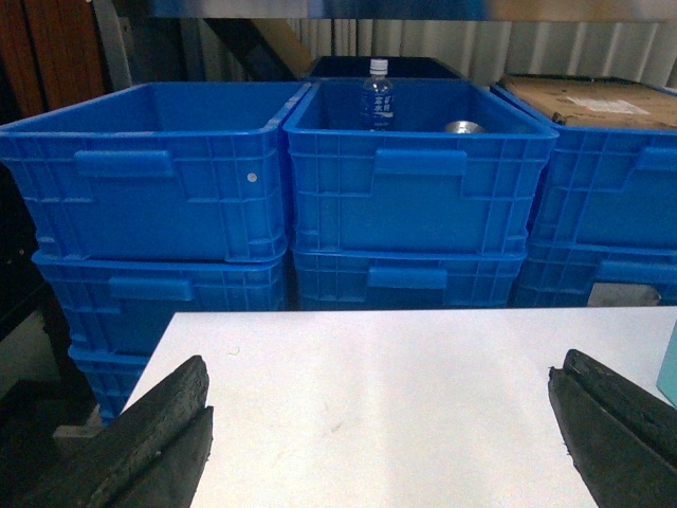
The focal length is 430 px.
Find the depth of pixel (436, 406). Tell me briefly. It's 411 millimetres away.
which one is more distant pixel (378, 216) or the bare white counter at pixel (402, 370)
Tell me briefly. Farther: pixel (378, 216)
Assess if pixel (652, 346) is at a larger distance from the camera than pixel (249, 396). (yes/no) yes
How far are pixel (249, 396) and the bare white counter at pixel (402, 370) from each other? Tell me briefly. About 159 millimetres, straight-line.
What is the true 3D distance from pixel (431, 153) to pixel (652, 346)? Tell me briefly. About 336 millimetres, straight-line.
